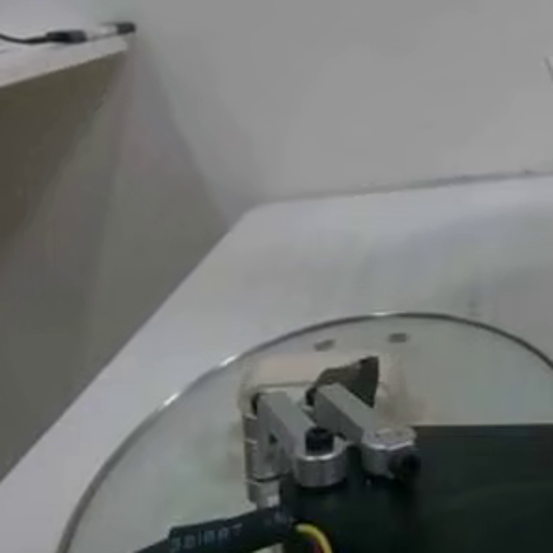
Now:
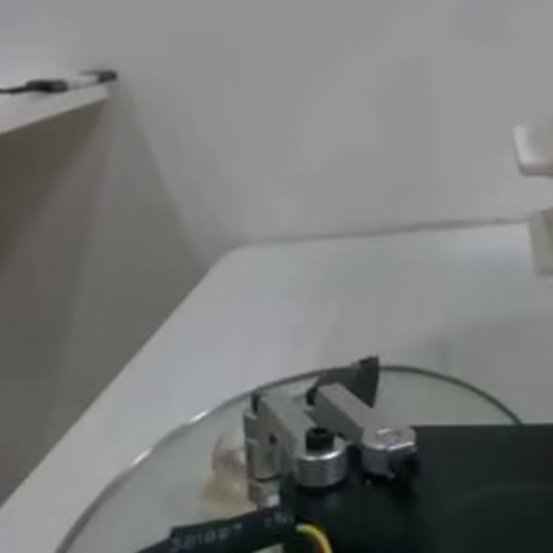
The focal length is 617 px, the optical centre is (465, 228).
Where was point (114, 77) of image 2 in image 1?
[133, 29]
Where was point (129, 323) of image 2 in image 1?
[155, 281]
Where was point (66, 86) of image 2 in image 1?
[84, 37]
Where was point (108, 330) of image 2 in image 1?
[135, 289]
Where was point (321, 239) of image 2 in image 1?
[344, 194]
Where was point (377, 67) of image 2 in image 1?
[399, 13]
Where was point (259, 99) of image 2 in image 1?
[279, 49]
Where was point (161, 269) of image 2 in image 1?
[185, 226]
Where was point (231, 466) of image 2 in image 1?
hidden
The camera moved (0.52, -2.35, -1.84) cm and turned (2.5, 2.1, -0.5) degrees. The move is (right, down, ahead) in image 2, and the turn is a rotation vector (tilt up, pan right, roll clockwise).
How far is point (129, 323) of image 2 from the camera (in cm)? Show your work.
In image 1: (155, 281)
Lens distortion: small
With the camera's turn undone = (155, 281) rotated by (-2.5, -2.1, 0.5) degrees = (124, 307)
Shift in y = 307 - 323 = -16 px
Pixels from centre = 307 - 228 = 79 px
Depth = (focal length * move down - pixels from centre * move ahead) / shift = (617 * (-2.35) - 79 * (-1.84)) / (-16) = (-1449.95 - (-145.36)) / (-16) = -1304.59 / (-16) = 81.5 cm
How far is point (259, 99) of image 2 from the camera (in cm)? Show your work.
In image 1: (279, 49)
Lens distortion: small
With the camera's turn undone = (279, 49) rotated by (-2.5, -2.1, 0.5) degrees = (258, 74)
Shift in y = 74 - 99 = -25 px
Pixels from centre = 74 - 228 = -154 px
Depth = (focal length * move down - pixels from centre * move ahead) / shift = (617 * (-2.35) - (-154) * (-1.84)) / (-25) = (-1449.95 - 283.36) / (-25) = -1733.31 / (-25) = 69.3 cm
